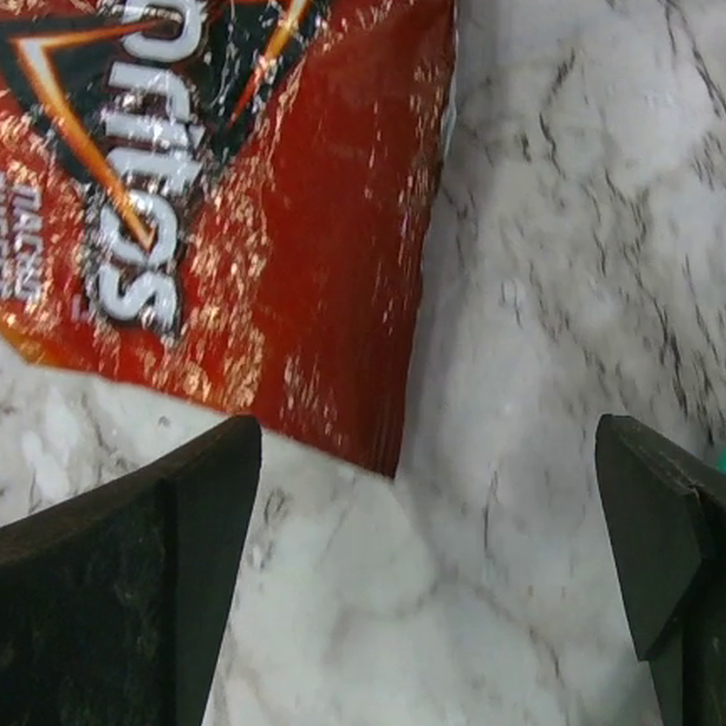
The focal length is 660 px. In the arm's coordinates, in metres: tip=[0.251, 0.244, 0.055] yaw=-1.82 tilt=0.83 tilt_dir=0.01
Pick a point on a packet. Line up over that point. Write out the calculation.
Packet: pixel (180, 134)
Going straight down, the gripper lands at: (468, 399)
Offset right in the image ~ -0.078 m
Offset up in the image ~ 0.075 m
Image right, in the arm's axes = (cos(yaw), sin(yaw)) = (cos(-1.82), sin(-1.82)) = (-0.247, -0.969)
Image up, in the arm's axes = (-sin(yaw), cos(yaw)) = (0.969, -0.247)
Move = offset right * image right + offset up * image up = -0.078 * (-0.247, -0.969) + 0.075 * (0.969, -0.247) = (0.092, 0.057) m
Target = tip + move = (0.251, 0.244) + (0.092, 0.057) = (0.343, 0.301) m
Distance to move = sqrt(0.092**2 + 0.057**2) = 0.108 m
Lined up before the move (within 0.02 m)? 0.108 >= 0.02, so no
